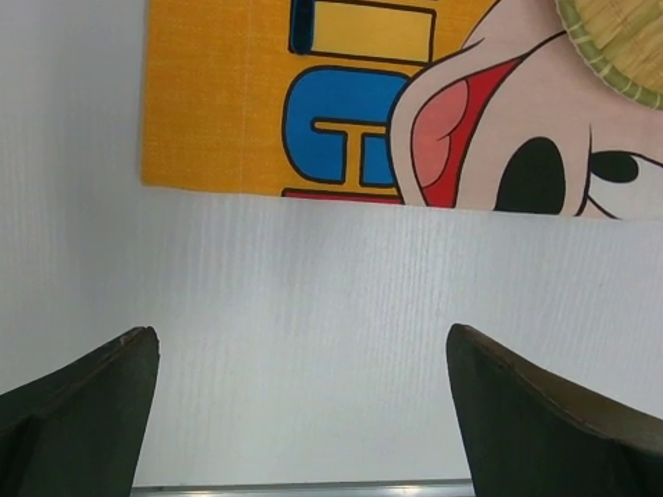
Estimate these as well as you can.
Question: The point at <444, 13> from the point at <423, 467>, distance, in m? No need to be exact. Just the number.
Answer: 0.26

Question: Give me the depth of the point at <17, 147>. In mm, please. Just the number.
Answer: 247

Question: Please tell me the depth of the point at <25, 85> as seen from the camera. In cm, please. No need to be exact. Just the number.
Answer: 24

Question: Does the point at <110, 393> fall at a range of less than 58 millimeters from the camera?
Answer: Nope

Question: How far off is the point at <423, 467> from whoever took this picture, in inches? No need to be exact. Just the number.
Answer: 13

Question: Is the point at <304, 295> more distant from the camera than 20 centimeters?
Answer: Yep

